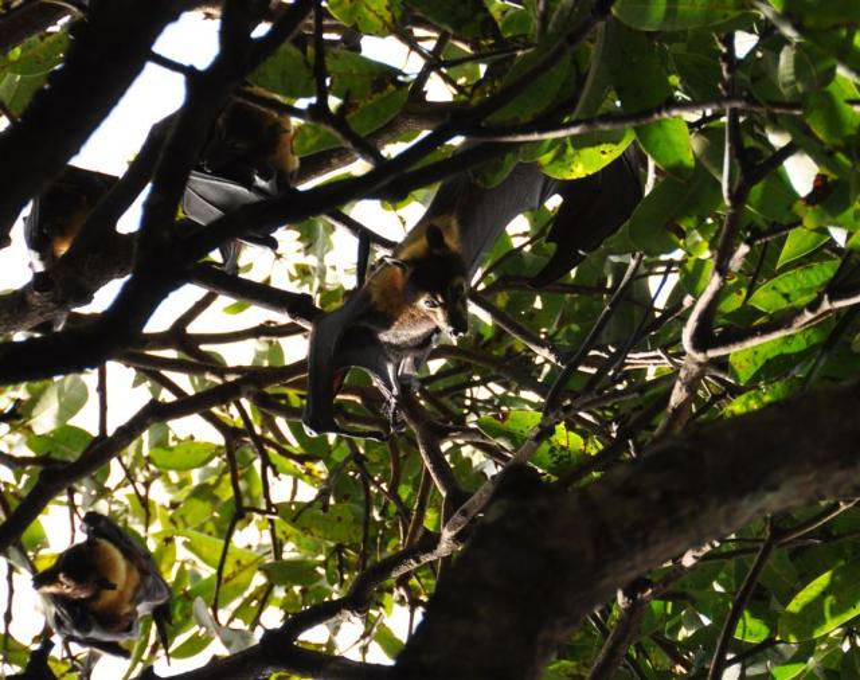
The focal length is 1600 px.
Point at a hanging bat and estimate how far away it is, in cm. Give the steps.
Pixel: (445, 277)
Endpoints: (303, 417), (633, 151)
Size in the image = √((633 − 303)² + (417 − 151)²) = 424 px
True size ≈ 32.0 cm
Depth = focal length × true size / size in the image = 1600 × 32.0 / 424 = 120.8 cm
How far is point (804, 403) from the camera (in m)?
0.736
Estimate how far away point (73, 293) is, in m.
1.126
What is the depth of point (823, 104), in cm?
87.1
